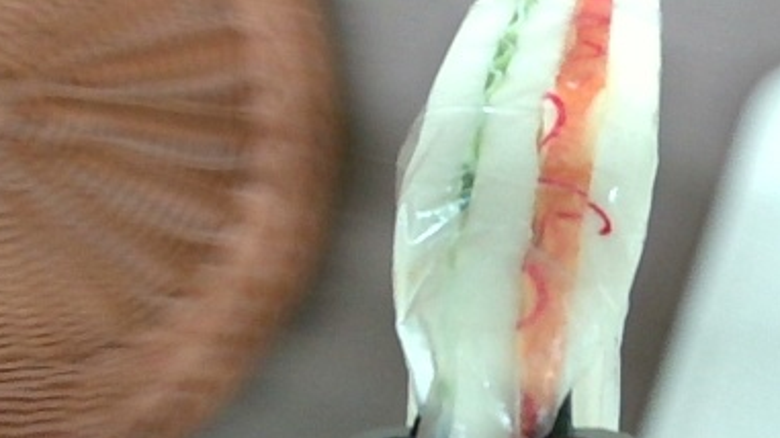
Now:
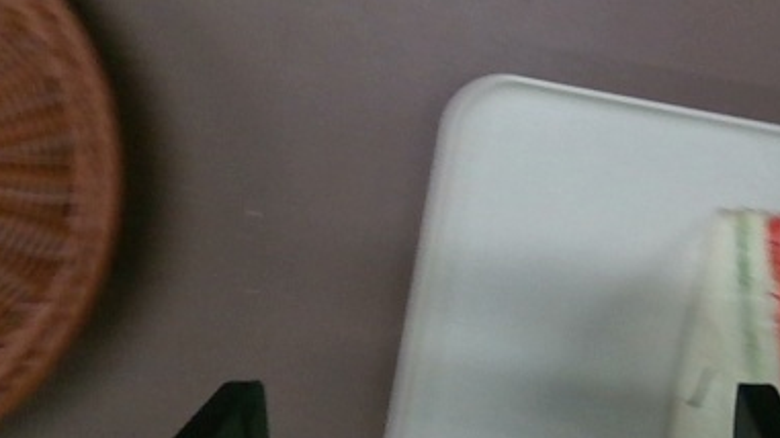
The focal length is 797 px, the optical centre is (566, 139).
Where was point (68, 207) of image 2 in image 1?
[228, 174]
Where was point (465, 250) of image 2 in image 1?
[748, 286]
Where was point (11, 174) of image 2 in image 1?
[154, 121]
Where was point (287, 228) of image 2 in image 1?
hidden
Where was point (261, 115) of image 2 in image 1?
hidden
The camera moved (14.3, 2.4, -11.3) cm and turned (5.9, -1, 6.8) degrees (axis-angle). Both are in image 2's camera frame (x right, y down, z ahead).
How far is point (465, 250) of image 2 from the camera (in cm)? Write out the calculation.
Match in image 1: (748, 286)
Lens distortion: small
With the camera's turn undone = (748, 286) rotated by (-5.9, 1, -6.8) degrees = (789, 349)
Shift in x = 789 - 465 = 324 px
Pixels from centre = 789 - 566 = 223 px
Depth = (focal length * move right - pixels from centre * move ahead) / shift = (797 * 14.3 - 223 * (-11.3)) / 324 = (11397.1 - (-2519.9)) / 324 = 13917 / 324 = 43.0 cm
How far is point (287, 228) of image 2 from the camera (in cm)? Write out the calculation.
Match in image 1: hidden, so can't triangulate
Estimated depth ≈ 43.0 cm
